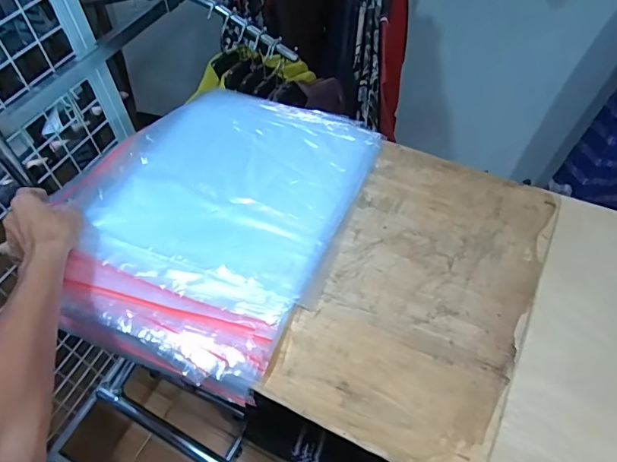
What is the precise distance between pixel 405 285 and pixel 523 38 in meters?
1.29

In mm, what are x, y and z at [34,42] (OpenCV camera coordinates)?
(-434, -299, 705)

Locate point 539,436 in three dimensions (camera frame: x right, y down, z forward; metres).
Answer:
(0.235, 0.210, 0.454)

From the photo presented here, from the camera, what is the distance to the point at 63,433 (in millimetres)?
1059

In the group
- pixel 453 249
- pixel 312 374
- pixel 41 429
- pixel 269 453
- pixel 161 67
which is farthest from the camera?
pixel 161 67

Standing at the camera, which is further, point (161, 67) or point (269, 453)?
point (161, 67)

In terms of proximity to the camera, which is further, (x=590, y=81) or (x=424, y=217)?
(x=590, y=81)

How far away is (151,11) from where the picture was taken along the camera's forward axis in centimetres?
76.3

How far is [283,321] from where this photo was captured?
0.51 meters

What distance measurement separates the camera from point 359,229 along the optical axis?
60.4 cm

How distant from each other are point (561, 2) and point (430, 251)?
4.103 ft

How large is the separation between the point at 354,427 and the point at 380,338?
102mm

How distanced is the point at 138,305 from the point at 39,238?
0.13 metres

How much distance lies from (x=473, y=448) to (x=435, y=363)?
3.53 inches

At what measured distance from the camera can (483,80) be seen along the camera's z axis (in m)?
1.57

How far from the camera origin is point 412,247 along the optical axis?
58.2 centimetres

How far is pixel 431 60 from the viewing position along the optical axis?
1580 millimetres

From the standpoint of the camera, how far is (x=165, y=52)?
2042 mm

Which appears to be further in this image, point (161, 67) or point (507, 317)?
point (161, 67)

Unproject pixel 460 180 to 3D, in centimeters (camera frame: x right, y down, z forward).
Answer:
(21.9, -7.3, 64.0)

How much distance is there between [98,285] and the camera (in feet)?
1.74

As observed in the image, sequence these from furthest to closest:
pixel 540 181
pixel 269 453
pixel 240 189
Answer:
pixel 540 181 > pixel 269 453 > pixel 240 189

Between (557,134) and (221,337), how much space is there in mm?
1519
